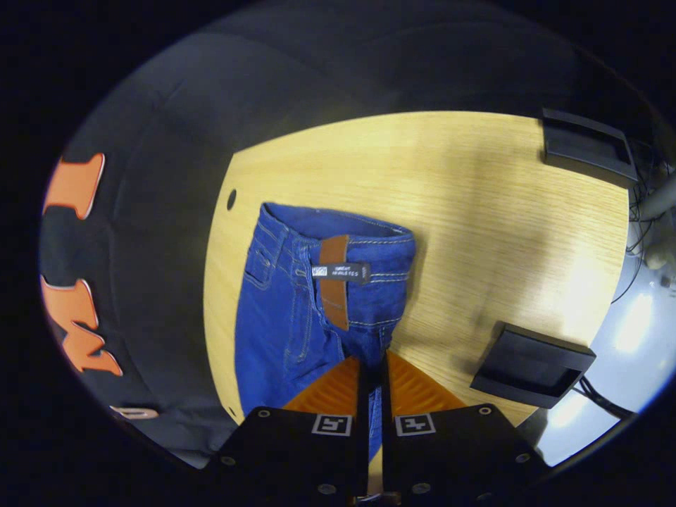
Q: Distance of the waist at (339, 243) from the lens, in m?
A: 0.152
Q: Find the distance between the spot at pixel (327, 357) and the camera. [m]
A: 0.195
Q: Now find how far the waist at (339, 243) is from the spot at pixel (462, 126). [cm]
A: 15.8
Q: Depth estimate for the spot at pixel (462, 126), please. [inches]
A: 5.7
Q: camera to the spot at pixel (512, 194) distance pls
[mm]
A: 118
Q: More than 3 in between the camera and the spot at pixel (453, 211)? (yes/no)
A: yes
